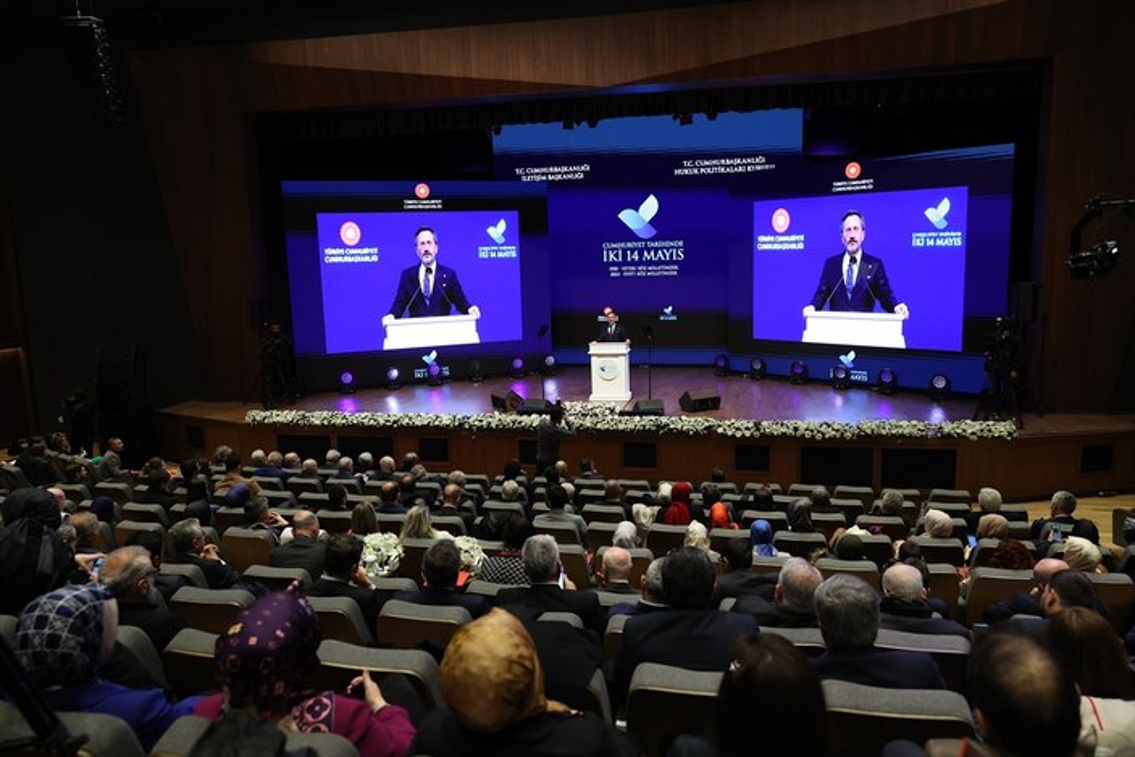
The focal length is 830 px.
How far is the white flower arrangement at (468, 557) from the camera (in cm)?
501.6
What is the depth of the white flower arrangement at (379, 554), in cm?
500.8
